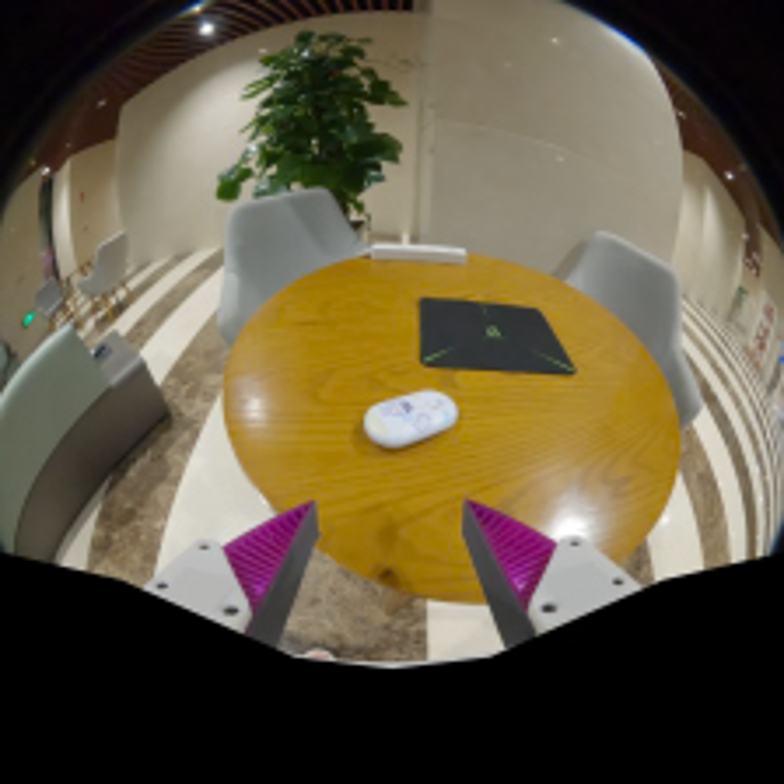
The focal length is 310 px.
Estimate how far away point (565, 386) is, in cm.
39.4
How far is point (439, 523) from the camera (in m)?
0.26
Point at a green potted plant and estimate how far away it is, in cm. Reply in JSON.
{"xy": [295, 141], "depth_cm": 110.9}
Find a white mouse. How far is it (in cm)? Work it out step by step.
Location: (397, 421)
Endpoints: (365, 431), (457, 408)
Size in pixels = sqrt((457 - 365)**2 + (431 - 408)**2) = 95 px
Actual size ~ 10.3 cm
Depth = focal length * actual size / size in pixels = 310 * 10.3 / 95 = 33.6 cm
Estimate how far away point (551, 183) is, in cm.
88.7
